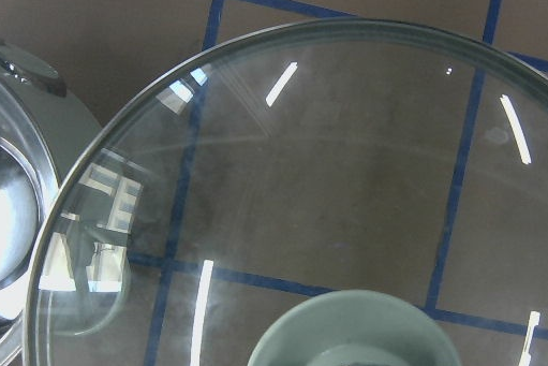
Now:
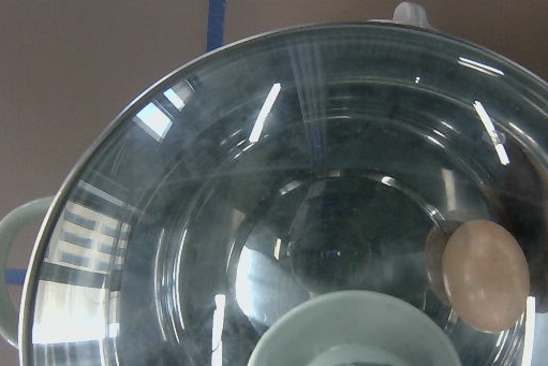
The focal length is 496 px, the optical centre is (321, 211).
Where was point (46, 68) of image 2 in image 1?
out of view
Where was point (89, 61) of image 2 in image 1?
out of view
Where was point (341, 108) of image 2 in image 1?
out of view
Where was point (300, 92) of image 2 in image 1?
out of view
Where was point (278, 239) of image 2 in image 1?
out of view
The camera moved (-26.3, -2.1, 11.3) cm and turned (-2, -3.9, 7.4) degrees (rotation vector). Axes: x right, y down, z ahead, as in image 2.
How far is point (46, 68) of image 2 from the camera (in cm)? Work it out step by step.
Same point in image 1: out of view, so can't triangulate
Depth ≈ 30.7 cm
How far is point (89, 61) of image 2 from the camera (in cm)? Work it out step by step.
Same point in image 1: out of view, so can't triangulate
Depth ≈ 30.7 cm
